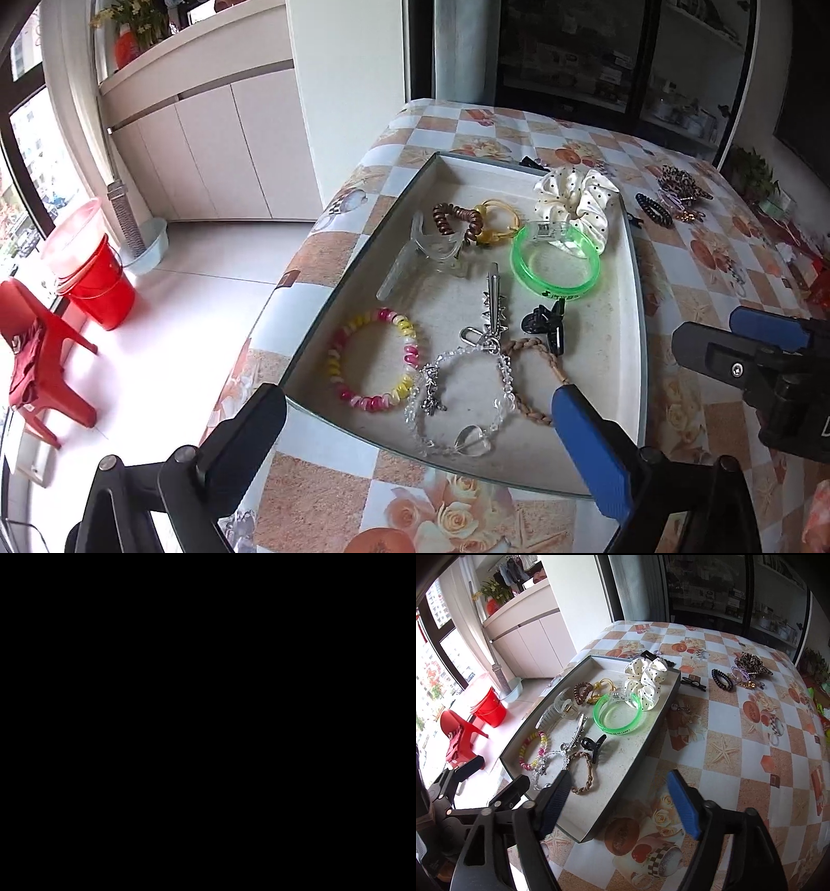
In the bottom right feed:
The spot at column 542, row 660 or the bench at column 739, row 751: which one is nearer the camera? the bench at column 739, row 751
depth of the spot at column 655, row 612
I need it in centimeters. 53.6 cm
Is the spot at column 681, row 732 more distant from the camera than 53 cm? no
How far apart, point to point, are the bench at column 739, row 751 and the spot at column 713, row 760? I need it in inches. 2.0 in
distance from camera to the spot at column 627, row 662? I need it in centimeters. 29.3 cm
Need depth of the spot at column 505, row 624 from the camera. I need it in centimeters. 81.4 cm
